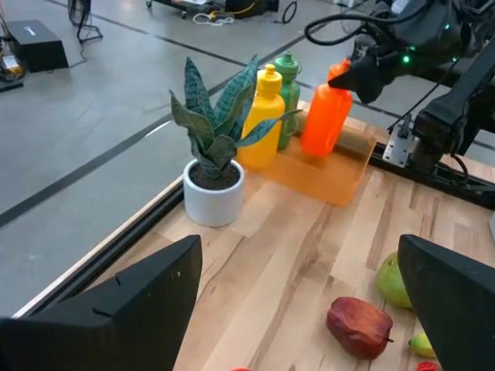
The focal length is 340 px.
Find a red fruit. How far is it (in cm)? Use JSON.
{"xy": [359, 324], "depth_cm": 38.6}
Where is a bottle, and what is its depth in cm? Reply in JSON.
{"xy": [332, 102], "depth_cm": 60.5}
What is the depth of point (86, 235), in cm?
150.6
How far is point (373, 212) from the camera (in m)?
0.62
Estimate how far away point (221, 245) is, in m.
0.51
